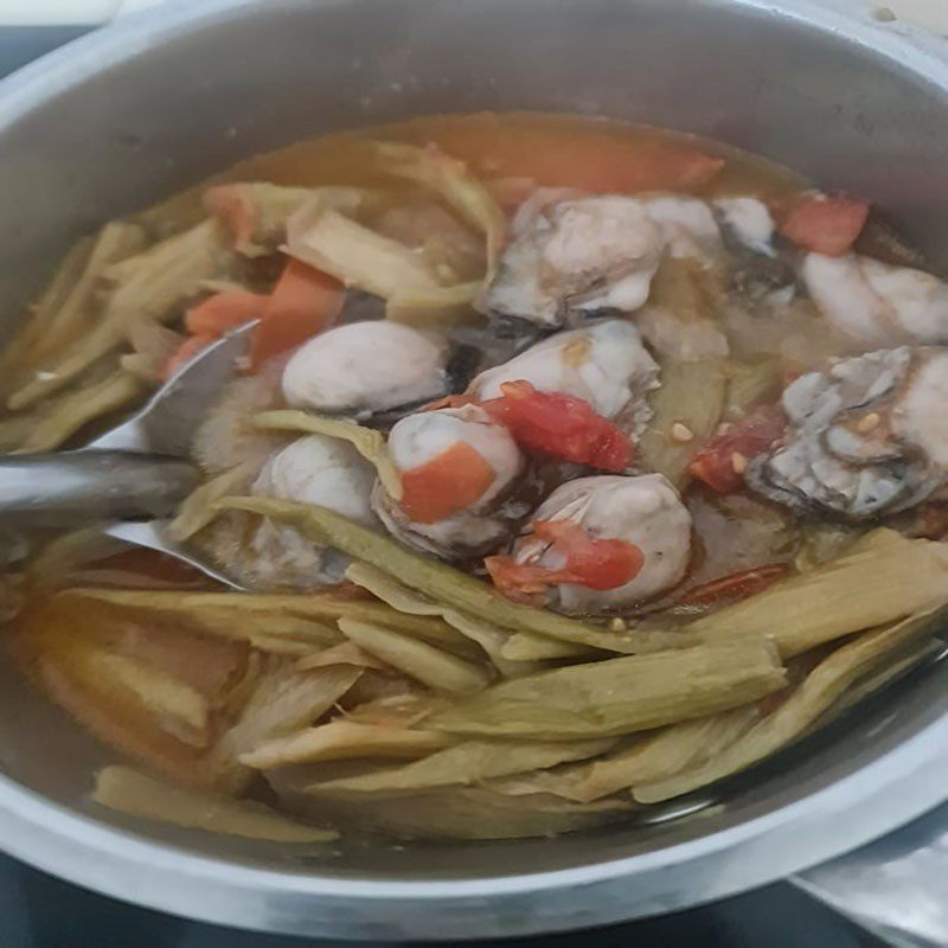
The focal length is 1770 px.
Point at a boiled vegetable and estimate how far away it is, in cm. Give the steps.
Location: (441, 576)
Opposite edges: (221, 501), (690, 644)
Span in the image = √((690 - 221)² + (644 - 501)²) = 490 px
Actual span ≈ 10.2 cm
Depth = focal length × actual span / span in the image = 1770 × 10.2 / 490 = 36.8 cm
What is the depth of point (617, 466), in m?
0.386
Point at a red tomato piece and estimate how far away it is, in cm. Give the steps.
Location: (576, 567)
Opposite edges: (487, 571), (644, 555)
Span in the image = √((644 - 487)² + (571 - 555)²) = 158 px
Actual span ≈ 3.2 cm
Depth = focal length × actual span / span in the image = 1770 × 3.2 / 158 = 35.8 cm
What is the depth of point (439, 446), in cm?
36.8
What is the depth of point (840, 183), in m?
0.439
